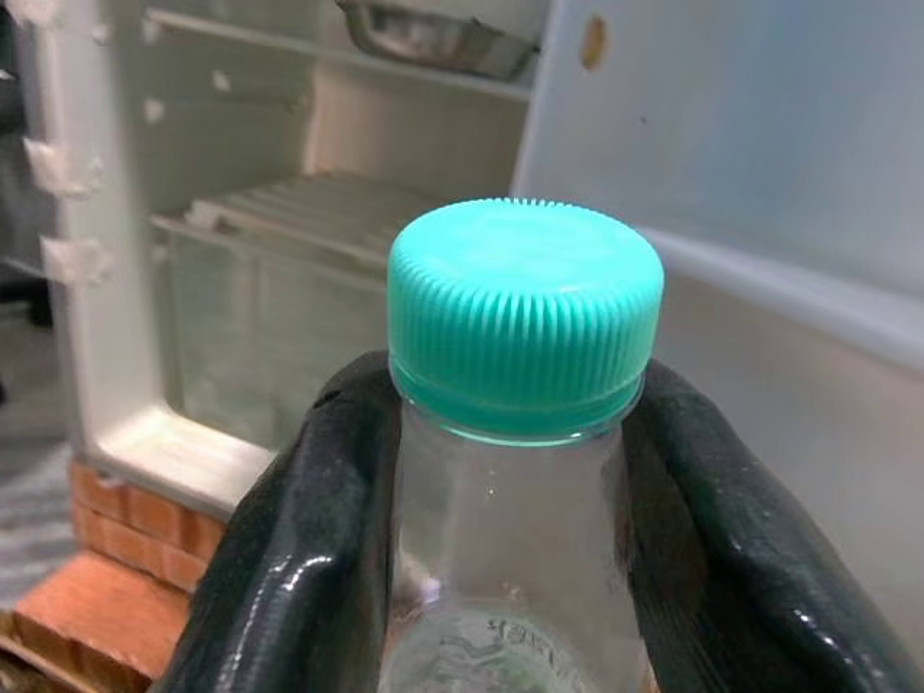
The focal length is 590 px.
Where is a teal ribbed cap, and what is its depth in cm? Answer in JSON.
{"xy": [524, 303], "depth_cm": 6.0}
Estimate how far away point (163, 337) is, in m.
0.581
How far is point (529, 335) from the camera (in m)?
0.060
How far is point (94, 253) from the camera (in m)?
0.493
